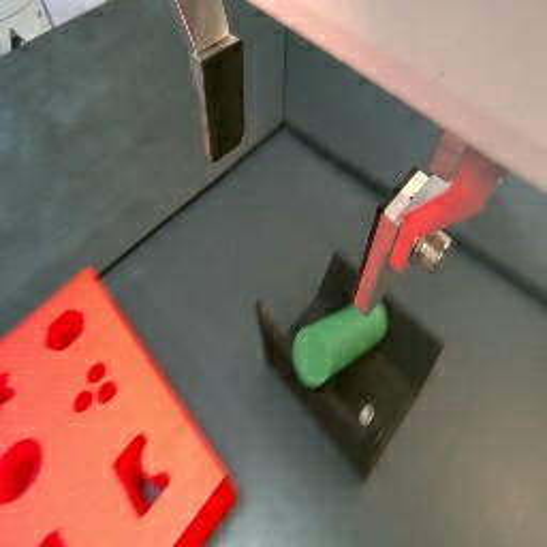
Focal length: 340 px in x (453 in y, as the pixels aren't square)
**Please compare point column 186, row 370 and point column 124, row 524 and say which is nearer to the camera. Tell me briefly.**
I'd say point column 124, row 524.

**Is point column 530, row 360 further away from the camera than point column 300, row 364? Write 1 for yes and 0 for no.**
1

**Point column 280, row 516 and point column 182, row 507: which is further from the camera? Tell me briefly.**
Point column 280, row 516 is the more distant one.

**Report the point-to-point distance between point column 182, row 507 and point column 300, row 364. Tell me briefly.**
Around 0.112 m, point to point.

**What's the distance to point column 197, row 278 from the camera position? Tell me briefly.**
Close to 0.395 m.

